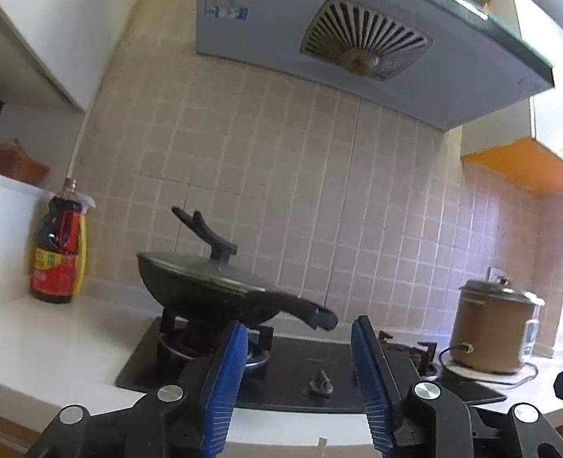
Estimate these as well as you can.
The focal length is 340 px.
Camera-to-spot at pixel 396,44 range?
approximately 0.735 meters
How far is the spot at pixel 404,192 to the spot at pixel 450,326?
approximately 0.512 meters
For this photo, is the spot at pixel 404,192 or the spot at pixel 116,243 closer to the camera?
the spot at pixel 116,243
